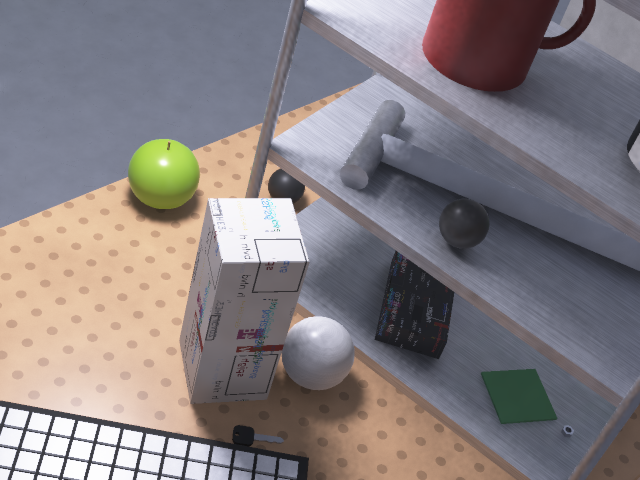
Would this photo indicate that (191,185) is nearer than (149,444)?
No

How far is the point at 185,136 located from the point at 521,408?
148.6 centimetres

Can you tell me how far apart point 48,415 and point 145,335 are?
0.133m

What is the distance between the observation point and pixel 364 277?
1.097m

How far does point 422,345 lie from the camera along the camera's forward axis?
1032 mm

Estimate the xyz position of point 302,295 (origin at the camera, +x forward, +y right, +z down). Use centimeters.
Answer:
(106.1, -1.7, 5.4)

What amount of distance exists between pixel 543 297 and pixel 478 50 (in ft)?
0.736

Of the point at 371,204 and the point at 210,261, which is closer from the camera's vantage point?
the point at 210,261

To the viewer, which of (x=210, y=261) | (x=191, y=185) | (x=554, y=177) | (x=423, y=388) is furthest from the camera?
(x=191, y=185)

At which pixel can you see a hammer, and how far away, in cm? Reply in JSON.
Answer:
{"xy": [476, 187], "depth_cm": 96.7}

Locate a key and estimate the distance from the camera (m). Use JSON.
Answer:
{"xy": [250, 436], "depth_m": 0.944}

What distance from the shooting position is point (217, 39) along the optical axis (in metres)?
2.648

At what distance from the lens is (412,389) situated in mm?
1008

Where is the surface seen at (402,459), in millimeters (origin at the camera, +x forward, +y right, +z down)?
(966, 73, 195)

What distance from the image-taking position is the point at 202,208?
3.719 feet

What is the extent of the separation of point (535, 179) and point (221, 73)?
1.625m

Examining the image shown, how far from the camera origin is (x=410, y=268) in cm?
108.1

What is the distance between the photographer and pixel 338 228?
1.139 m

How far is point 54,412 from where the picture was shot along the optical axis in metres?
0.905
